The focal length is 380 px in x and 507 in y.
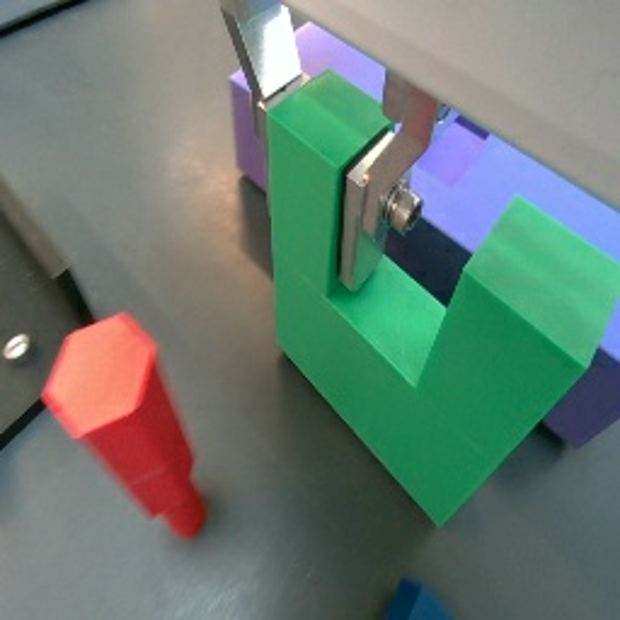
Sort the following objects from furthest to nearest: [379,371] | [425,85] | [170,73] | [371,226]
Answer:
1. [170,73]
2. [379,371]
3. [371,226]
4. [425,85]

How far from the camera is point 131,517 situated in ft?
0.530

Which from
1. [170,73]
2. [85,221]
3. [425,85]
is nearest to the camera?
[425,85]

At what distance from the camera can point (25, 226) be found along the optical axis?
166 millimetres

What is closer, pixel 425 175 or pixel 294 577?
pixel 294 577

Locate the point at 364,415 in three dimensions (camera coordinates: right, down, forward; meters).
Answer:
(0.027, 0.035, 0.168)

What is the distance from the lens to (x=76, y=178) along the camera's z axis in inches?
9.85

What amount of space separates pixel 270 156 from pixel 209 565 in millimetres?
125

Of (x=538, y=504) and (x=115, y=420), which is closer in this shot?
(x=115, y=420)

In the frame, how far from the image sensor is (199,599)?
15.0 cm

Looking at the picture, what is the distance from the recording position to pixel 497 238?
0.100 meters

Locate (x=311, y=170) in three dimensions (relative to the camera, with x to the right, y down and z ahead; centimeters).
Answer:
(0.3, -3.3, 11.9)

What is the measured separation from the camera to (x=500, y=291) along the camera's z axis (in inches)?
3.60

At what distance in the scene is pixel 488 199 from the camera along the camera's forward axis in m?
0.182

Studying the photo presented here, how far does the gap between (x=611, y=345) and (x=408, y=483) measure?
0.091 meters

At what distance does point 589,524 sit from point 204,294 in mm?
208

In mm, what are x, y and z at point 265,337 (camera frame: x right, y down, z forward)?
(-20, 11, 204)

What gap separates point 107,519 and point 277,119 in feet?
0.465

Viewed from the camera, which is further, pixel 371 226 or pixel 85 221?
pixel 85 221

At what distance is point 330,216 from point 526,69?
0.068 m

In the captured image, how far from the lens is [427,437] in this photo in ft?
0.462

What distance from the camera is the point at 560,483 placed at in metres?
0.178
